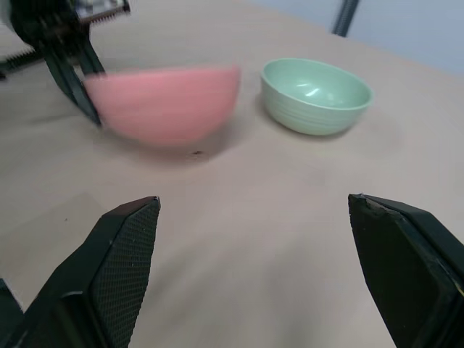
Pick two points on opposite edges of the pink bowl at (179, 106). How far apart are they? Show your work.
True size ~ 11.2 cm
Opposite edges: (98, 112), (235, 103)
Size in pixels = sqrt((235 - 98)**2 + (112 - 103)**2) = 137 px
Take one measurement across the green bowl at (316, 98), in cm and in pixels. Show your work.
True size ~ 11.2 cm
Opposite edges: (261, 85), (364, 110)
Size in pixels = sqrt((364 - 261)**2 + (110 - 85)**2) = 106 px
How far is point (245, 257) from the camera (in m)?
0.210
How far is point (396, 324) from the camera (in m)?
0.070
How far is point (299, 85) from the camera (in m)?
0.375
